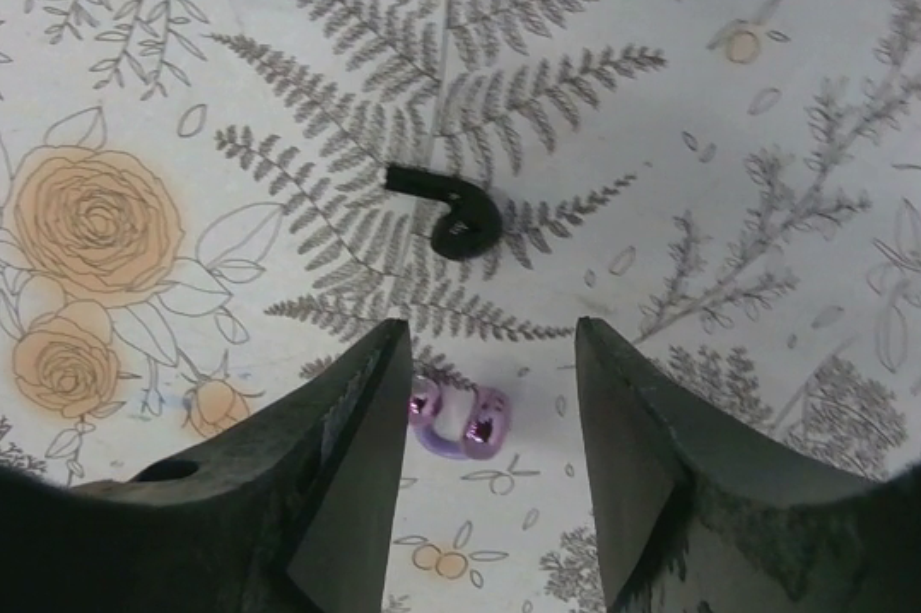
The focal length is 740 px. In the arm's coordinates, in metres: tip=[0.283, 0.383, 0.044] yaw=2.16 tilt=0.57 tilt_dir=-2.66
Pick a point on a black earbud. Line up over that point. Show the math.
Black earbud: pixel (465, 236)
Where the gripper would land: (482, 270)
Offset right in the picture: about -0.004 m
Offset up in the picture: about 0.012 m
Picture right, in the arm's axes = (cos(yaw), sin(yaw)) = (cos(2.16), sin(2.16)) = (-0.556, 0.831)
Picture up, in the arm's axes = (-sin(yaw), cos(yaw)) = (-0.831, -0.556)
Move = offset right * picture right + offset up * picture up = -0.004 * (-0.556, 0.831) + 0.012 * (-0.831, -0.556) = (-0.008, -0.010) m
Goal = tip + move = (0.283, 0.383) + (-0.008, -0.010) = (0.275, 0.373) m
Distance to move = sqrt((-0.008)^2 + (-0.010)^2) = 0.013 m
Lined up before the move (within 0.02 m)? 0.013 < 0.02, so yes
